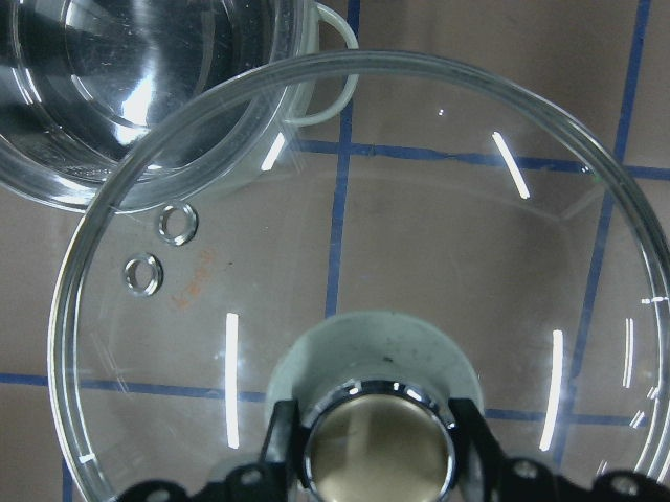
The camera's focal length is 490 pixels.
The camera is separated from the spot at pixel (523, 68) by 39.6 cm.
The vector from the spot at pixel (523, 68) to the lid seen at (419, 229) has a length of 15.6 cm.
The range from the camera to the lid seen at (419, 229) is 42.1 cm.
